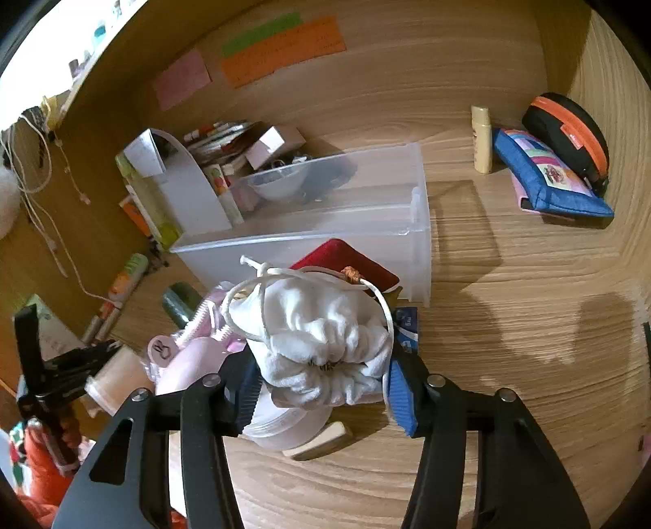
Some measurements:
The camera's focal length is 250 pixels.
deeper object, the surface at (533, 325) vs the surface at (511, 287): the surface at (511, 287)
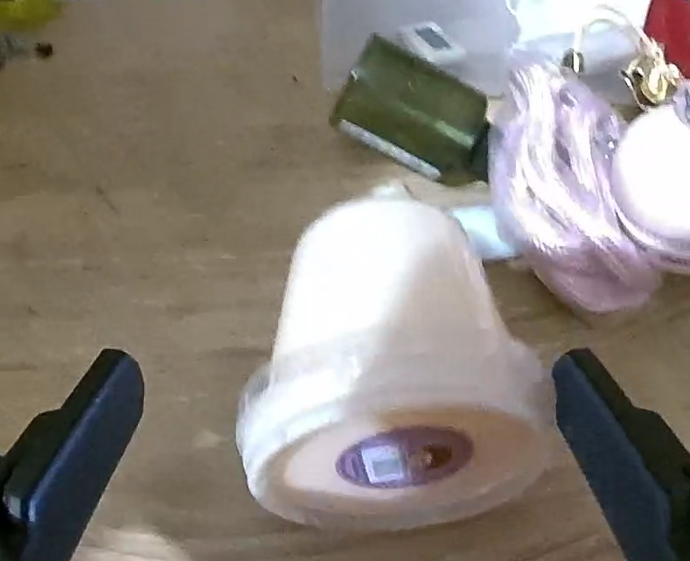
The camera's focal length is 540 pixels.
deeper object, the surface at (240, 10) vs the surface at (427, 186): the surface at (240, 10)
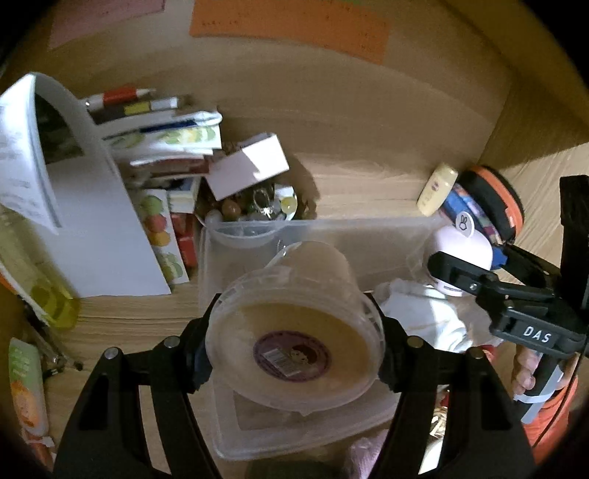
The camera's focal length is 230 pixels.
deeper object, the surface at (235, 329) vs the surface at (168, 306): the surface at (168, 306)
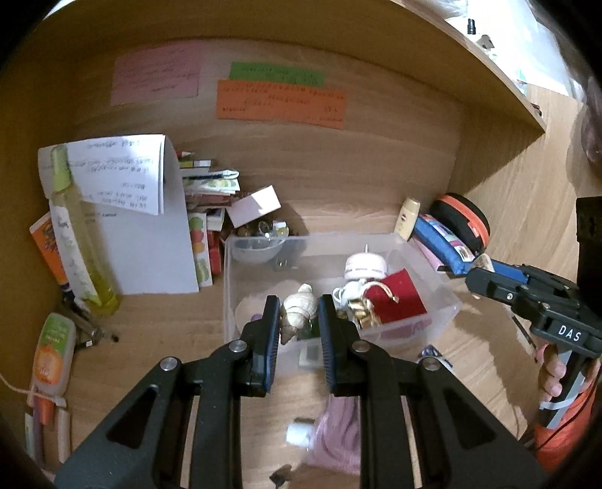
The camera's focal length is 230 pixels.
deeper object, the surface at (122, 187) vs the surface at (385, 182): the surface at (385, 182)
